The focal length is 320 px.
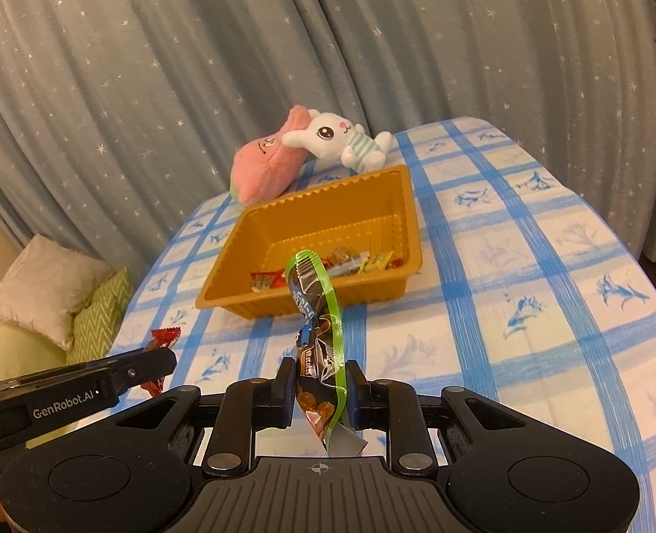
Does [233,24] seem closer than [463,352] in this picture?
No

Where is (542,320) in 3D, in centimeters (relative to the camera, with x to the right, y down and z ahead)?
(20.3, 4.7, 25.7)

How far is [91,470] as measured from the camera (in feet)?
0.134

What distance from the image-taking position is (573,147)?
2.578 ft

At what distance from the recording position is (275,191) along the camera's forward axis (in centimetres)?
64.1

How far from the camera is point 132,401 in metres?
0.375

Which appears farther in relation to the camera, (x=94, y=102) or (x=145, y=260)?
(x=145, y=260)

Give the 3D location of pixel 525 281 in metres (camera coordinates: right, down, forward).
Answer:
(0.207, 0.013, 0.298)

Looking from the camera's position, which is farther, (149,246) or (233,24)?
(149,246)

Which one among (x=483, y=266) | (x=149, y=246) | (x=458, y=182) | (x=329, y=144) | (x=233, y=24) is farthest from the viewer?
(x=149, y=246)

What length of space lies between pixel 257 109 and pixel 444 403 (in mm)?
904

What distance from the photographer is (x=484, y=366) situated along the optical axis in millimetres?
252

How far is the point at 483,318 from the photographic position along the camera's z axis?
0.289m

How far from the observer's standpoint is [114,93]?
70.3 centimetres

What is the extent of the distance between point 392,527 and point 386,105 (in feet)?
2.732

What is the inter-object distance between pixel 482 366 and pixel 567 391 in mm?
82

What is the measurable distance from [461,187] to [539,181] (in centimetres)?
12.6

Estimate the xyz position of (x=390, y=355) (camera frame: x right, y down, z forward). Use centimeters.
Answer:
(6.0, 8.5, 30.1)

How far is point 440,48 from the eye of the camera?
64.5 cm

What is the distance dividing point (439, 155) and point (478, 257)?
0.306 m

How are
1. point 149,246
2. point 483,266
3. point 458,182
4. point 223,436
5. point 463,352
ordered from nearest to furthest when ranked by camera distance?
point 223,436
point 463,352
point 483,266
point 458,182
point 149,246

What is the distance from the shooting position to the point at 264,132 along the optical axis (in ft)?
2.802

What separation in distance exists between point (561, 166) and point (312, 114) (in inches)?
32.08
